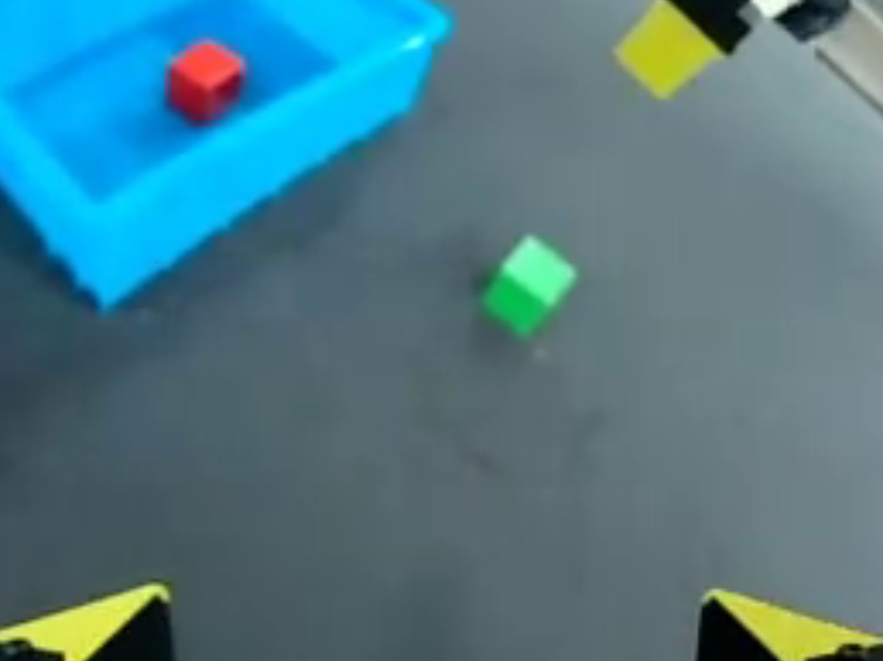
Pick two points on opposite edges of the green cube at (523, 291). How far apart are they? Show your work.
Real span ≈ 4.2 cm
Endpoints: (502, 319), (555, 252)
Span in pixels = √((555 - 502)² + (319 - 252)²) = 85 px
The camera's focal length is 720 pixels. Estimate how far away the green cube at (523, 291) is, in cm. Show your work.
Distance = focal length · real span / span in pixels = 720 · 4.2 / 85 = 35.6 cm
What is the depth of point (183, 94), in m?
0.35
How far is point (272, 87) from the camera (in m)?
0.39
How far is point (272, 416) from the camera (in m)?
0.29
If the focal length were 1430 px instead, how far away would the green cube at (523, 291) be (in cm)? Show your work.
Distance = focal length · real span / span in pixels = 1430 · 4.2 / 85 = 70.7 cm
